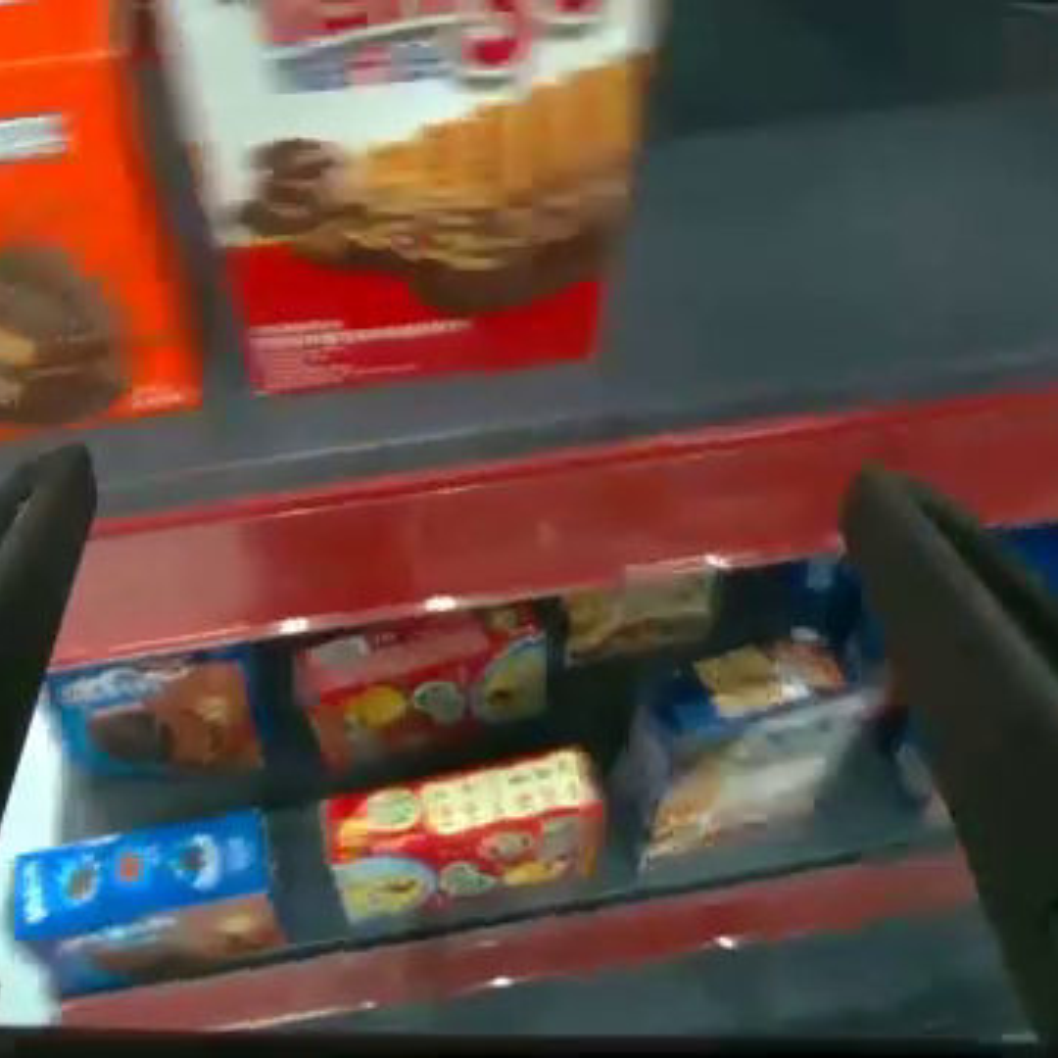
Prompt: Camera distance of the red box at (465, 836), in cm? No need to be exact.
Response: about 50 cm

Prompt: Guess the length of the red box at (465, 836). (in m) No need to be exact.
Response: about 0.14 m

